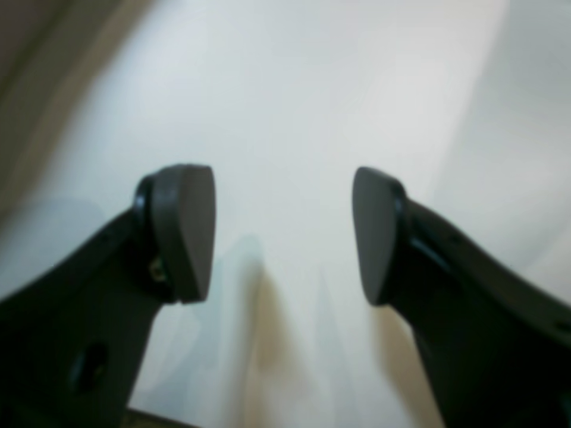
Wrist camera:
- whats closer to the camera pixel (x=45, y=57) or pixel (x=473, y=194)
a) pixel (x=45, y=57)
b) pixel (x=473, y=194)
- a
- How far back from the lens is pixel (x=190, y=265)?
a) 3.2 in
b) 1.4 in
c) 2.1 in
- a
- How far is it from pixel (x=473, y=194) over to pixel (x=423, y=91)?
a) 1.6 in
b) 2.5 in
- b
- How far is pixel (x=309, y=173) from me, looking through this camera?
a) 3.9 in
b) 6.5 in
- b
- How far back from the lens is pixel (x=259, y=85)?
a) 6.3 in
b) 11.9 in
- a
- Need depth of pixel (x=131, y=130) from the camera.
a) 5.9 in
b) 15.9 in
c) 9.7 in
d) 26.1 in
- a
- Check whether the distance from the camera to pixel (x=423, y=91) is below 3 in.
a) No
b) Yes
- a
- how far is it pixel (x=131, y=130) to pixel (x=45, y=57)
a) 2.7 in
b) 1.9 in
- b
